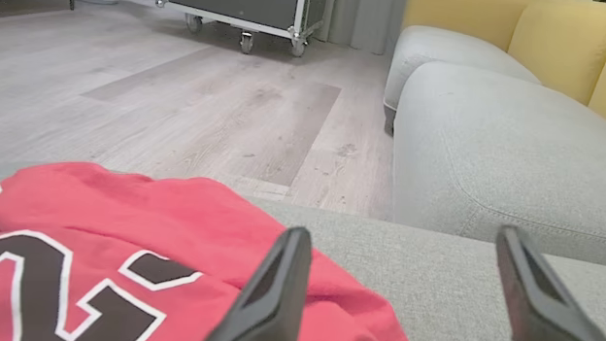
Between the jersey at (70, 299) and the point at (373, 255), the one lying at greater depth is the point at (373, 255).
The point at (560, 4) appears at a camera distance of 1.9 meters.
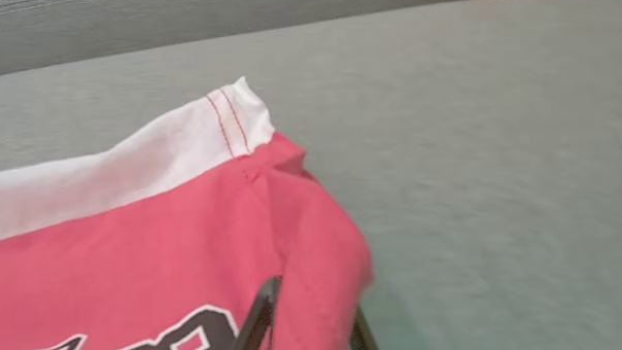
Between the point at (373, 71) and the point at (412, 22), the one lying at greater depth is the point at (412, 22).
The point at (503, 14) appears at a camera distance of 0.3 meters.
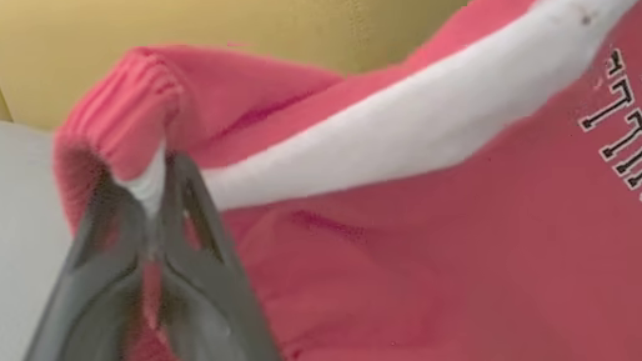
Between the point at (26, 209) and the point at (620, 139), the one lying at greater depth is the point at (26, 209).
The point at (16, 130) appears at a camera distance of 1.2 meters.
